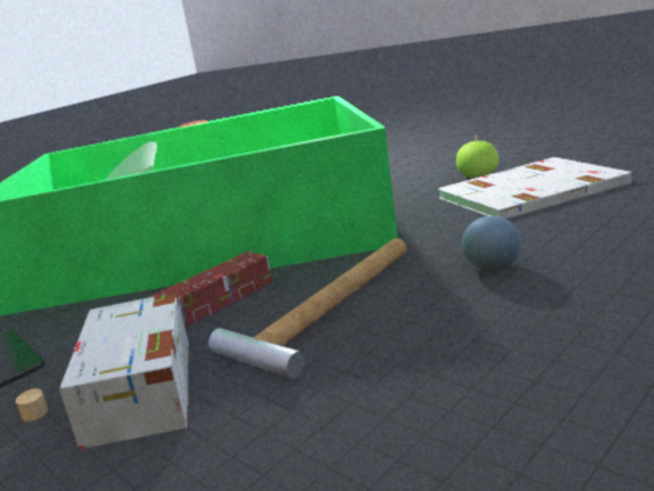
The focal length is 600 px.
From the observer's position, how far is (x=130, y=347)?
550 millimetres

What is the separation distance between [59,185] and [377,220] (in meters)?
0.688

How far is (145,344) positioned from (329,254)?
1.213 feet

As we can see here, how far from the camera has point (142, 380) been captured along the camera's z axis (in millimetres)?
508

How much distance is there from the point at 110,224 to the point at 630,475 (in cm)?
64.6

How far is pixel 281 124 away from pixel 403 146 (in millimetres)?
377

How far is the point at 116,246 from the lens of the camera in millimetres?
817

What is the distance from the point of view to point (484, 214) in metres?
0.945

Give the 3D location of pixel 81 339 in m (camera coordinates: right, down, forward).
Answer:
(-0.248, 0.096, 0.578)

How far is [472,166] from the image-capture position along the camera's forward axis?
1093mm

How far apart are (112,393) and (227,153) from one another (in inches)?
29.49

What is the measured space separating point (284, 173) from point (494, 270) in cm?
29.0

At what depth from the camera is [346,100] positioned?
2.331 meters

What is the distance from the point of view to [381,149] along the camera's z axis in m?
0.825

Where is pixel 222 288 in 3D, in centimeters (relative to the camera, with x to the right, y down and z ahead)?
(-13.3, 5.5, 75.2)

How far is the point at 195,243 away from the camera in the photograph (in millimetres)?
833

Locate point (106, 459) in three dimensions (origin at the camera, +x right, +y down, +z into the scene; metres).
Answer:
(-0.191, 0.188, 0.502)

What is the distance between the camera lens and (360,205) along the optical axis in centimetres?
84.8
